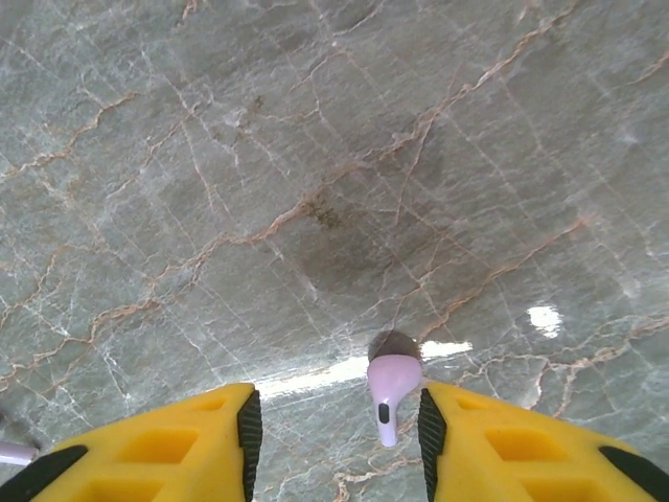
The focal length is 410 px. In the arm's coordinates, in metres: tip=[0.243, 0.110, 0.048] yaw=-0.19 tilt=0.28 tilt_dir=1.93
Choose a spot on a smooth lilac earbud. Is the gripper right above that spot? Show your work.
Smooth lilac earbud: at (393, 375)
Where the gripper would land: (356, 336)
Error right in the image ≈ 0.013 m
Error up in the image ≈ -0.007 m
Image right, in the arm's axes = (cos(yaw), sin(yaw)) = (cos(-0.19), sin(-0.19)) = (0.982, -0.189)
Image up, in the arm's axes = (-sin(yaw), cos(yaw)) = (0.189, 0.982)
Move = error right * image right + error up * image up = 0.013 * (0.982, -0.189) + (-0.007) * (0.189, 0.982) = (0.011, -0.009) m
Goal = tip + move = (0.243, 0.110) + (0.011, -0.009) = (0.254, 0.101) m
Distance to move = sqrt(0.011^2 + (-0.009)^2) = 0.014 m
Lined up (within 0.02 m)? 0.014 < 0.02, so yes
